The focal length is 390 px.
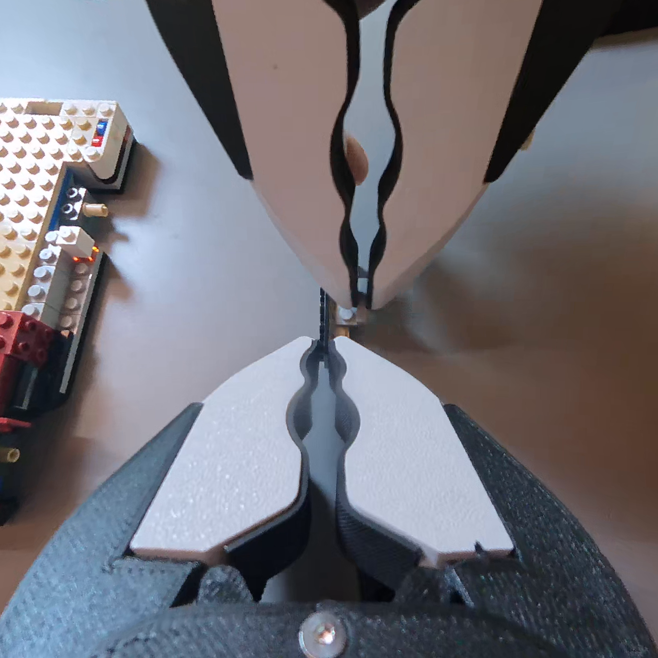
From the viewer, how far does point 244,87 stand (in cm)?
9.3

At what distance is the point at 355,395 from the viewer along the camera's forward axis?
0.098m

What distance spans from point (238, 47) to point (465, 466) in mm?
99

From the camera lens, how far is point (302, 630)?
0.153 feet

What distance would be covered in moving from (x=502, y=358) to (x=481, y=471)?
9.0cm

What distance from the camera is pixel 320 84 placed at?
0.092m

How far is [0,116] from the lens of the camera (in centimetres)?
18.4

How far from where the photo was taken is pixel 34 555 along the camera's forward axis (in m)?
0.129

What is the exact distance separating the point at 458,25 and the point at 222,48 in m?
0.048

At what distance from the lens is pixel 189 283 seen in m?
0.172

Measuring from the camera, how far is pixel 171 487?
0.232ft

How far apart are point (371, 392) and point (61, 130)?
0.182 metres

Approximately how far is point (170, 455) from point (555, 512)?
2.93 inches

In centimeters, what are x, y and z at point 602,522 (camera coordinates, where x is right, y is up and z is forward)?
(9.6, -6.8, 13.1)

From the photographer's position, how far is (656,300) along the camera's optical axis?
16.5 centimetres

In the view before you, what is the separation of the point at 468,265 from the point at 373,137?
81mm

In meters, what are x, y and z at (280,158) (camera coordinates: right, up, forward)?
(-0.012, 0.041, 0.103)

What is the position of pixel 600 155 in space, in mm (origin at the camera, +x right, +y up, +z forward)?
(127, 79, 195)
